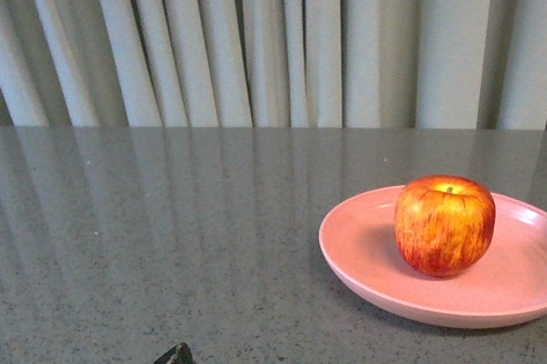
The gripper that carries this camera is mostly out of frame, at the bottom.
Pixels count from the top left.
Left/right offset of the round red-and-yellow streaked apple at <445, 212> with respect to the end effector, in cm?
5.9 cm right or so.
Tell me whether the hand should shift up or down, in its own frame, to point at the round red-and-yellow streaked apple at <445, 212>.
Move the gripper down.
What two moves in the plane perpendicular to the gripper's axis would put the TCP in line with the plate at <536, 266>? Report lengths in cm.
Move the gripper 13.8 cm right and 11.0 cm down.
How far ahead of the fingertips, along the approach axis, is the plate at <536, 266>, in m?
Still 0.214 m.
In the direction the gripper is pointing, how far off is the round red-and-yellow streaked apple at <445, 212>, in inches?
Roughly 7.5 in ahead of the tips.
